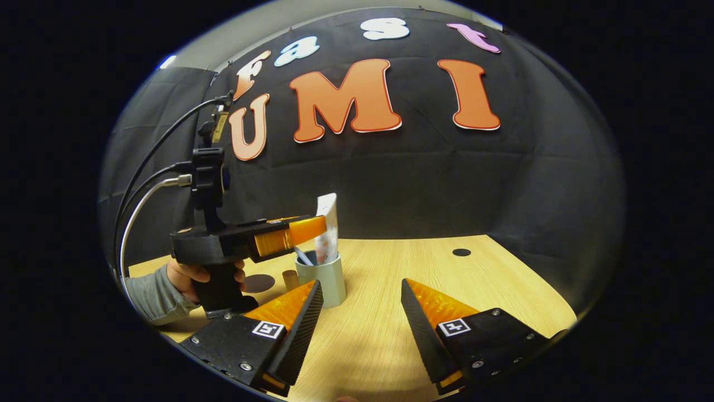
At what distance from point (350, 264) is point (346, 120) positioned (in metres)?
0.408

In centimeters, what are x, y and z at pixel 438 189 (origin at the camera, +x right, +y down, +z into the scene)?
(21.1, -5.0, 43.8)

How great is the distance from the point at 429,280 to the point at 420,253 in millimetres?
125

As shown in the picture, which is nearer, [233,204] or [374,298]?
[374,298]

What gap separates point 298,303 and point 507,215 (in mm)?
566

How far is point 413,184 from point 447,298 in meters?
0.389

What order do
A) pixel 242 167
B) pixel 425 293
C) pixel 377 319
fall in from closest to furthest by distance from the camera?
pixel 425 293
pixel 377 319
pixel 242 167

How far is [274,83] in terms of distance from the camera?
422 millimetres

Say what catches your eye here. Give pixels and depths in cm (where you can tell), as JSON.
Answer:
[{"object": "slim toothbrush handle", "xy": [303, 255]}, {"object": "round whitish cup", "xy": [326, 279], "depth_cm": 21.9}]

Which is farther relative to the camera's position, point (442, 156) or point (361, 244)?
point (361, 244)

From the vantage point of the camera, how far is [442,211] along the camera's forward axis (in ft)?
1.494

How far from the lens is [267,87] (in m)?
0.434

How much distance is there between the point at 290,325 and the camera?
0.241 feet

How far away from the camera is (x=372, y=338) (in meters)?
0.156

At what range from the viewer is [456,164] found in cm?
40.0

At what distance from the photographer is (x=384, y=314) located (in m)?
0.201

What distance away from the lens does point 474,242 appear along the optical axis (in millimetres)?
391

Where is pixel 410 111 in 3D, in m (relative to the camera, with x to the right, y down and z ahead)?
(0.133, -0.270, 0.379)
